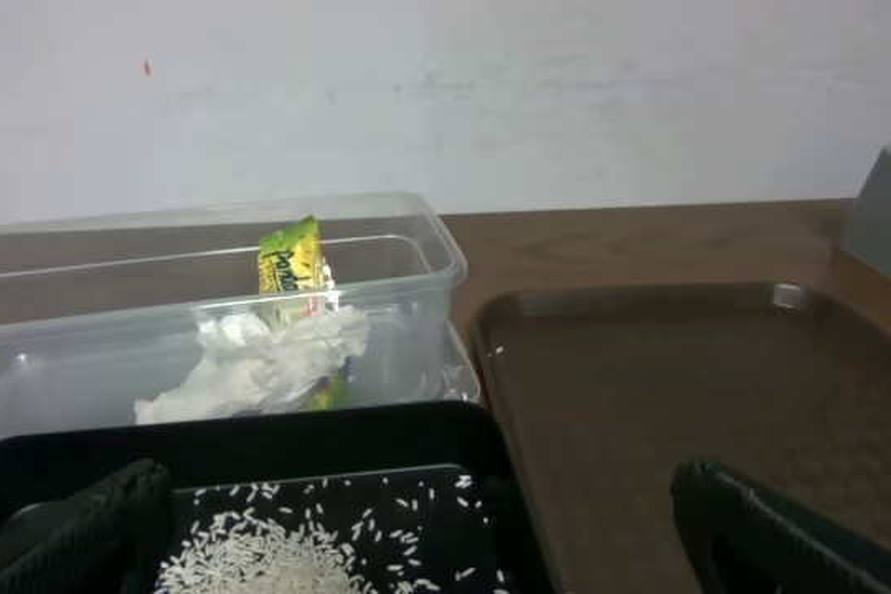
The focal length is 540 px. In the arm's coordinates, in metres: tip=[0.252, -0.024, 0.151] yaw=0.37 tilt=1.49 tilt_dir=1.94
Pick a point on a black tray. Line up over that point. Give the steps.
Black tray: pixel (414, 444)
Spot straight below the gripper: below the image
Offset right in the image: about -0.002 m
Offset up in the image: about 0.150 m
Image right, in the arm's axes = (cos(yaw), sin(yaw)) = (cos(0.37), sin(0.37)) = (0.932, 0.362)
Image up, in the arm's axes = (-sin(yaw), cos(yaw)) = (-0.362, 0.932)
Move = offset right * image right + offset up * image up = -0.002 * (0.932, 0.362) + 0.150 * (-0.362, 0.932) = (-0.056, 0.139) m
Target = tip + move = (0.252, -0.024) + (-0.056, 0.139) = (0.196, 0.115) m
Length of the move = sqrt((-0.056)^2 + 0.139^2) = 0.150 m
Already lined up (within 0.02 m)? 0.150 >= 0.02, so no
